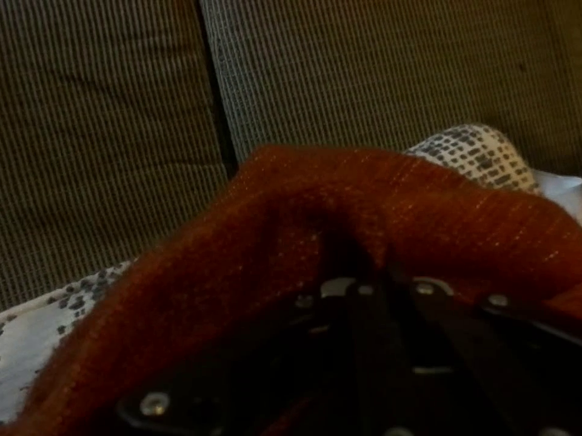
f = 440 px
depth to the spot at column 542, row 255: 233 millimetres.
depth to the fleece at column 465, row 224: 224 millimetres.
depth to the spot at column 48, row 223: 382 millimetres.
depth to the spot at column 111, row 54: 393 millimetres.
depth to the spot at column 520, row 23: 454 millimetres.
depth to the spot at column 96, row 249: 391 millimetres.
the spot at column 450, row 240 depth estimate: 221 millimetres.
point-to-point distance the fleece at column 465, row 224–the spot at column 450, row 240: 11 millimetres.
